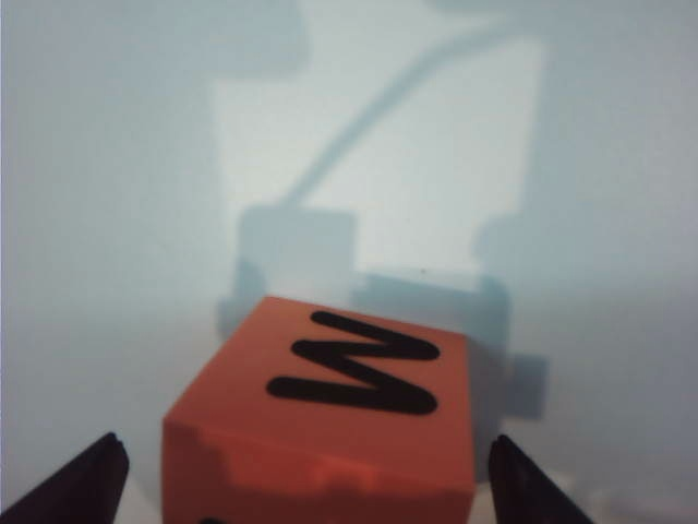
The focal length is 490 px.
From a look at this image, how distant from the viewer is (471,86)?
10.5 cm

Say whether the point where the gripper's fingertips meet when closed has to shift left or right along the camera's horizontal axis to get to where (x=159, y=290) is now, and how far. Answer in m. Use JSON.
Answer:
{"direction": "left", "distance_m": 0.044}

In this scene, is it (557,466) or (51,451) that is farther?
(51,451)

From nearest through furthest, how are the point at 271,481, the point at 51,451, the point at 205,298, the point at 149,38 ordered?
the point at 271,481
the point at 149,38
the point at 205,298
the point at 51,451

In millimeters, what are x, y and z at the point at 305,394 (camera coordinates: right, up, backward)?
(-9, -25, -94)

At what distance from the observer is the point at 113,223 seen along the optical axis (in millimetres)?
130

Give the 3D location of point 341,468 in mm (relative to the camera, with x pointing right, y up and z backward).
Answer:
(-2, -34, -81)

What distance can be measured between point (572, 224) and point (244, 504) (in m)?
0.088

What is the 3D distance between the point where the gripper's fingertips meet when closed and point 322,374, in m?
0.015

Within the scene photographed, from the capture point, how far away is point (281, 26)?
108 mm

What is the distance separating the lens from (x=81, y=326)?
5.66 inches

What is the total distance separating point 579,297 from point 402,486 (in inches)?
2.53

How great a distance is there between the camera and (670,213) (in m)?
0.107

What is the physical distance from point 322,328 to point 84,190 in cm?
7.1

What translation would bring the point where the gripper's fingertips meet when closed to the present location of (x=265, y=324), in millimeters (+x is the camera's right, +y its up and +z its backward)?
(-12, 22, -21)

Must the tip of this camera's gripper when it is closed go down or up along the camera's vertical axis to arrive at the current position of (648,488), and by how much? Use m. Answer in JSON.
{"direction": "down", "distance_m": 0.023}

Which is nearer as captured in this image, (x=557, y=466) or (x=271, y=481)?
(x=271, y=481)

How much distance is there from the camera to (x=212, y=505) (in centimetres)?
8.8

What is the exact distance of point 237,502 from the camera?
8.7 centimetres

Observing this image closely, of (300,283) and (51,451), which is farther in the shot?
(51,451)

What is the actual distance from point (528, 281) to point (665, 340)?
0.035 m

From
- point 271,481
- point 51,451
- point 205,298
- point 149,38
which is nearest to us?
point 271,481

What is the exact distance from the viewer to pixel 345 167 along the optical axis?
115 mm

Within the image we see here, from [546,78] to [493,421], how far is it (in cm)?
8.5

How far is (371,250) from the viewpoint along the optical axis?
0.121 m

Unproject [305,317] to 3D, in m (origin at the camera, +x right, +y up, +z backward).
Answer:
(-0.012, -0.014, -0.122)

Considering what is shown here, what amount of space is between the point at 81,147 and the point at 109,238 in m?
0.024
